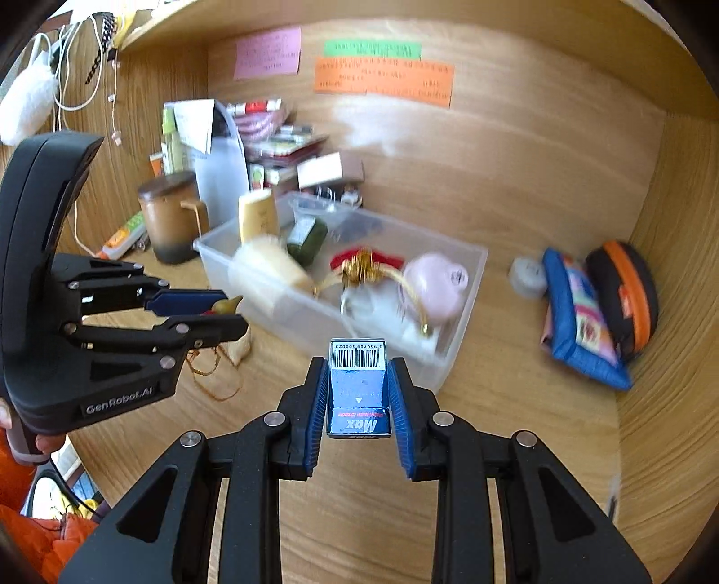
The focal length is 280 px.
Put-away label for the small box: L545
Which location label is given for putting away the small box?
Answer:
L545
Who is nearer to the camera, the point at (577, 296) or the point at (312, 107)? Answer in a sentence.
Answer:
Checking the point at (577, 296) against the point at (312, 107), the one with less depth is the point at (577, 296).
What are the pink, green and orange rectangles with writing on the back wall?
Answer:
paper notes
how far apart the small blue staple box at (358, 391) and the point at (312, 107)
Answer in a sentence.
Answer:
The small blue staple box at (358, 391) and the point at (312, 107) are 421 mm apart.
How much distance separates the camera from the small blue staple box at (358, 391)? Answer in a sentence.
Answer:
Seen from the camera, the small blue staple box at (358, 391) lies at a depth of 115 mm.
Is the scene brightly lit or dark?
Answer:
brightly lit
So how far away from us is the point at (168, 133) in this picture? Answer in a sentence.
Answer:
From where the picture was taken, the point at (168, 133) is about 299 mm away.
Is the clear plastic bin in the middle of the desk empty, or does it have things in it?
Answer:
it has things in it
